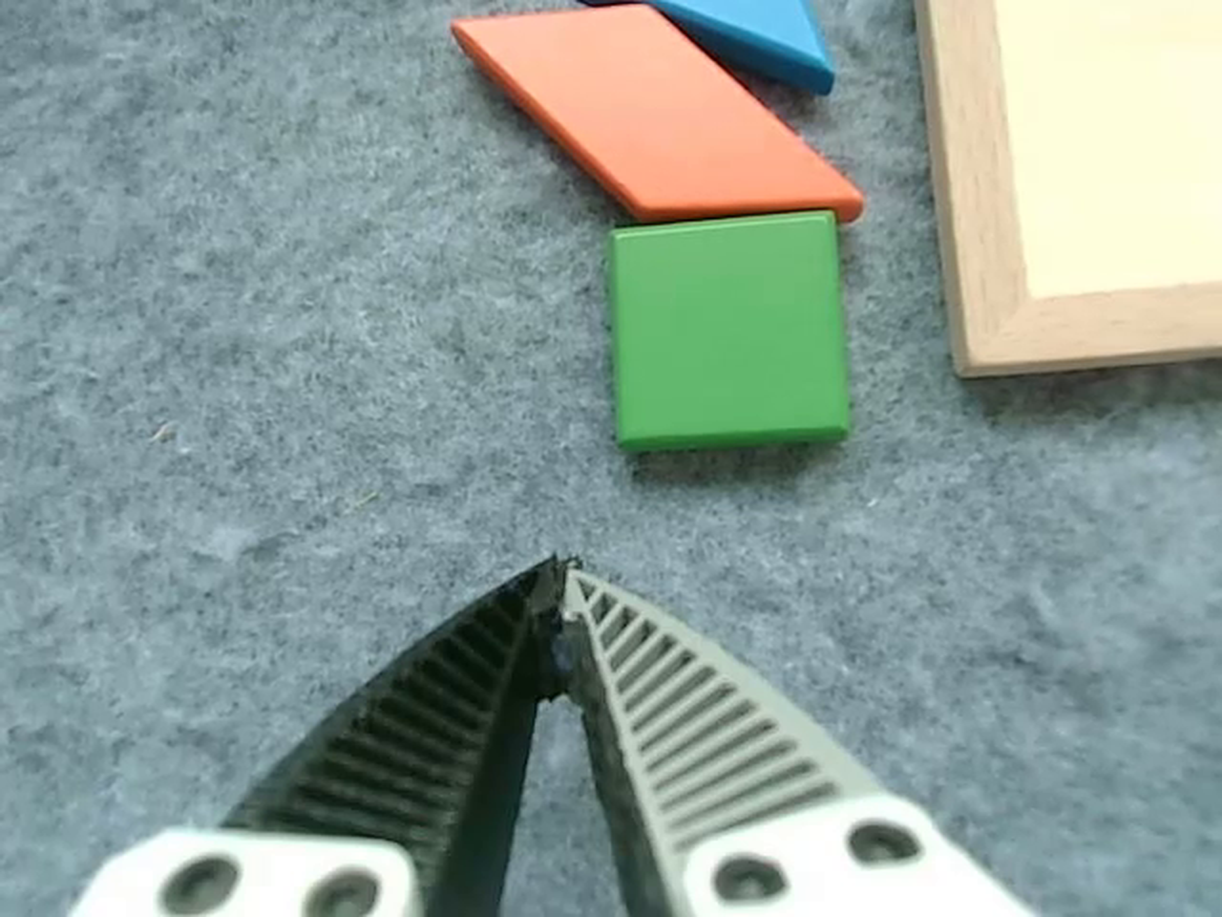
Is the width of the green square above 0.02 metres? Yes or no?
Yes

Estimate depth: the light blue triangle. Answer in m.
0.135

How far are the light blue triangle @ <766, 37> and the green square @ <728, 319> from each other? Answer in m.
0.046

